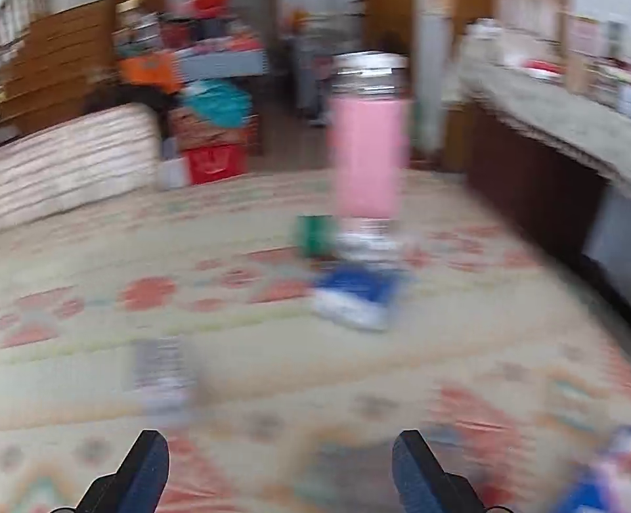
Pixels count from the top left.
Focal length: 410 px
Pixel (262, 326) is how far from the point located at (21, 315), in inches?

10 in.

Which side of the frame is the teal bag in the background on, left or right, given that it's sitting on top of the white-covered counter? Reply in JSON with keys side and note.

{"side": "left", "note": "The teal item isn't on the white-covered counter; it's in the pile of things at the back left, above a red bag."}

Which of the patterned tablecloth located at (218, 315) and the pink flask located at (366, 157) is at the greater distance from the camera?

The pink flask.

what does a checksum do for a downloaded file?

It lets you check that the file wasn't corrupted or changed, by comparing a computed value with the expected one.

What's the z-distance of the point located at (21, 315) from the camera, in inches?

13 in.

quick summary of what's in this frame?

A blurry wrist-camera view of a cream patterned cloth surface with a pink bottle, a small green item, a blue and white packet and a few other small objects on it, with a cluttered room behind.

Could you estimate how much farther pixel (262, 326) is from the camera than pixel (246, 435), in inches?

3 in.

